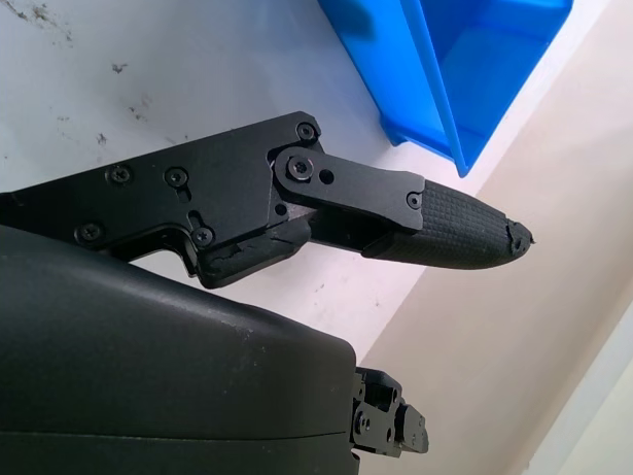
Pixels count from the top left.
Need the farther of the surface at (x=384, y=306) and the surface at (x=191, y=133) from the camera.
=> The surface at (x=384, y=306).
Need the farther of the surface at (x=246, y=68) and the surface at (x=348, y=42) from the camera.
=> The surface at (x=348, y=42).
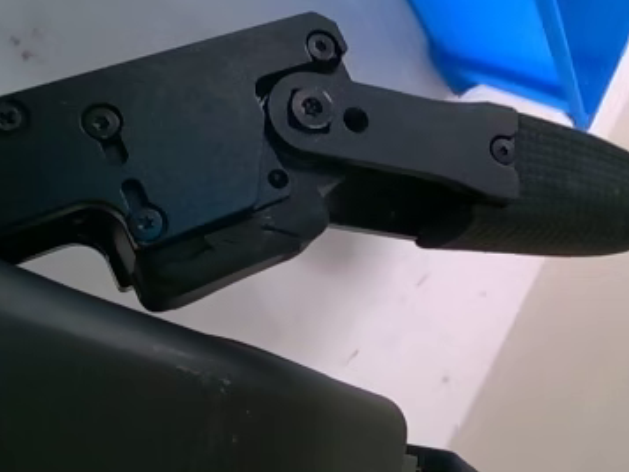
Need the farther of the surface at (x=587, y=101) and the surface at (x=0, y=113) from the camera.
=> The surface at (x=587, y=101).
Need the farther of the surface at (x=386, y=78) and the surface at (x=97, y=145) from the camera.
=> The surface at (x=386, y=78).
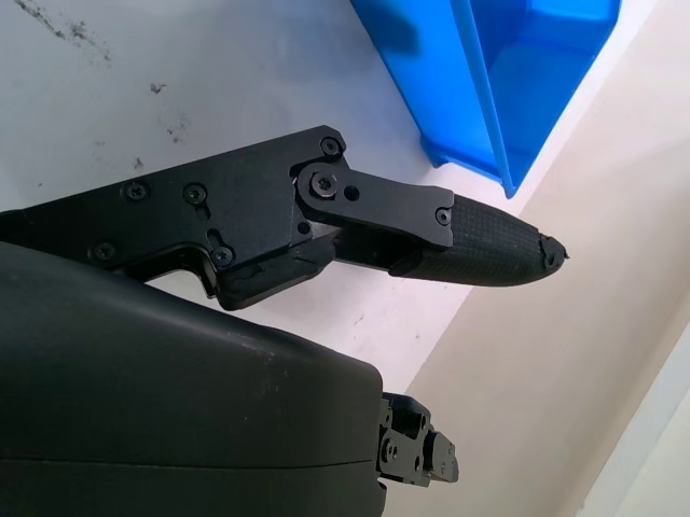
Need the farther of the surface at (x=272, y=58) and the surface at (x=217, y=184) from the camera.
=> The surface at (x=272, y=58).
Need the farther of the surface at (x=235, y=85) and the surface at (x=301, y=465) from the camera.
=> The surface at (x=235, y=85).
